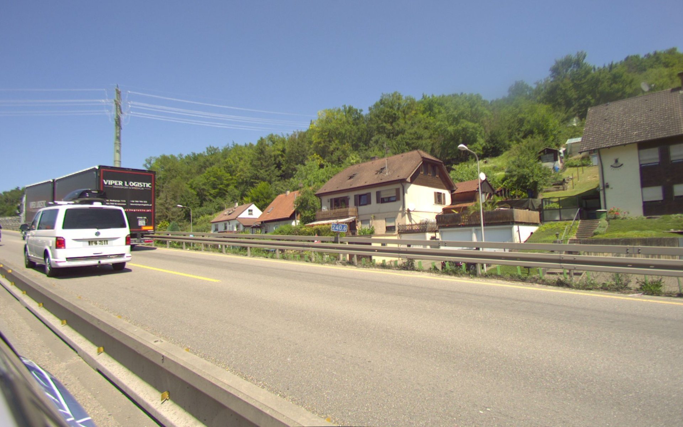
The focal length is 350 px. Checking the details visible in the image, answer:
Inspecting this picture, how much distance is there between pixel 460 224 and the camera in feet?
93.0

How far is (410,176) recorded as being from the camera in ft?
111

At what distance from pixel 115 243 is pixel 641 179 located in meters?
33.5

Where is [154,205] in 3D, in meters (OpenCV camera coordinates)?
(-8.77, -0.33, 17.08)

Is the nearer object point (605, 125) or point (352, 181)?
point (605, 125)

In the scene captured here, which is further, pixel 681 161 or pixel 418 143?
pixel 418 143

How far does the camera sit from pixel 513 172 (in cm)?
3828

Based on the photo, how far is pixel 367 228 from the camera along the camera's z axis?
36907mm

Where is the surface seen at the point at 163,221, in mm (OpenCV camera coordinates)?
(-8473, 426, 17430)

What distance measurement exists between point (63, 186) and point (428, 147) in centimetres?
6057

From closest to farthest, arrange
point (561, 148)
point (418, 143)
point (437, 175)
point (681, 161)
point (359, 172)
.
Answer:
point (681, 161)
point (437, 175)
point (359, 172)
point (561, 148)
point (418, 143)

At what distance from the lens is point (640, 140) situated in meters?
25.9

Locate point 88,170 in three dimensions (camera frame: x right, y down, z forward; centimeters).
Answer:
(-1206, -199, 1728)

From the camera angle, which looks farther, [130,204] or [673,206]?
[673,206]

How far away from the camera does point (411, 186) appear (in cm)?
3449

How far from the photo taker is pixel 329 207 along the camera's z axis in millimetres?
41044

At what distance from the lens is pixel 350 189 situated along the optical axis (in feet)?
125

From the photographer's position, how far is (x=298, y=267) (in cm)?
1143

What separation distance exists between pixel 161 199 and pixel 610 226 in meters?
29.1

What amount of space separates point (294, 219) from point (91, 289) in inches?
1609

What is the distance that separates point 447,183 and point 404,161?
20.1ft

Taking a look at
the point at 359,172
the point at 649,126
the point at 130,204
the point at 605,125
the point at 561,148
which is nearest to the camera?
the point at 130,204

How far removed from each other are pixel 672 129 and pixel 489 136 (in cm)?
4546
